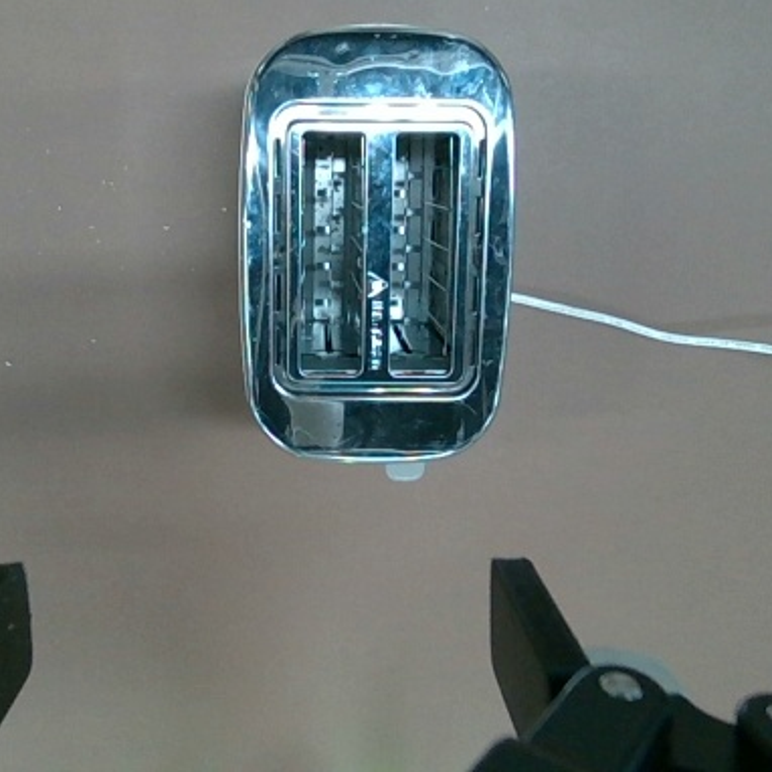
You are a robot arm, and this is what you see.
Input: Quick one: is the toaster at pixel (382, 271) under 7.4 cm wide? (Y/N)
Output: N
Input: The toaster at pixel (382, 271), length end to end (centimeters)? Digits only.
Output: 24.6
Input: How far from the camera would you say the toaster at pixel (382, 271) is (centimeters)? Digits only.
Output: 44.0
